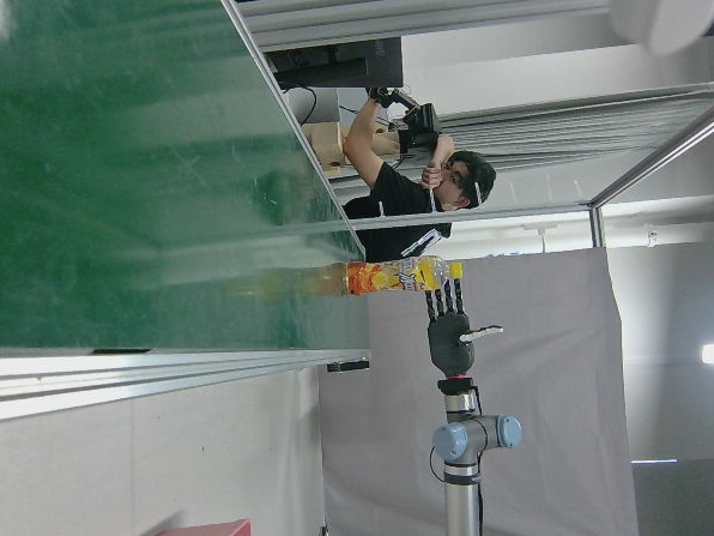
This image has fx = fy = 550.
Operator: Of the bottle at (388, 277) and the spot at pixel (619, 386), is the latter farther from the camera?
Robot: yep
Operator: If you measured straight from the bottle at (388, 277) to the spot at pixel (127, 468) with a ruler, what would you get? No need to be exact.
Robot: roughly 26 inches
Operator: How far from the camera would you say the spot at pixel (32, 191) is? No need to be exact.
Robot: roughly 7 inches
Operator: How far is the spot at pixel (619, 386) to the spot at pixel (109, 450)? No need to be exact.
Robot: roughly 59 inches
